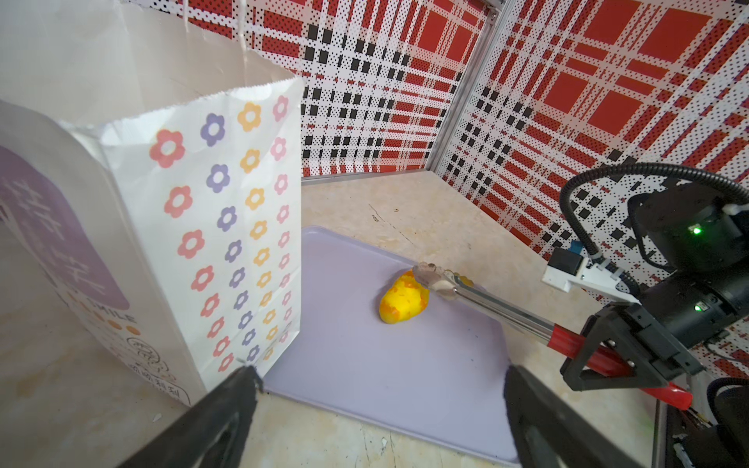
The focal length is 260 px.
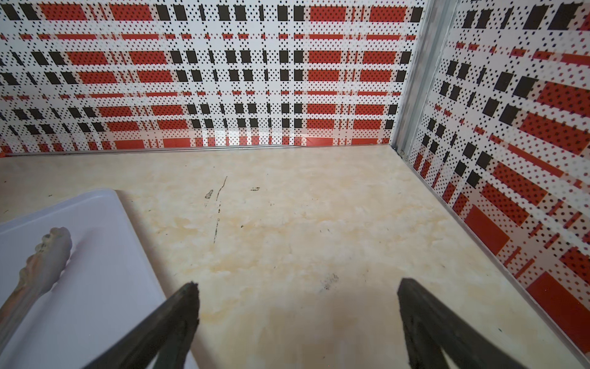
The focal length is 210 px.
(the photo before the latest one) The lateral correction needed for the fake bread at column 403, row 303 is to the right.
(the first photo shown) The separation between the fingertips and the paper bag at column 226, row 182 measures 4.6 inches.
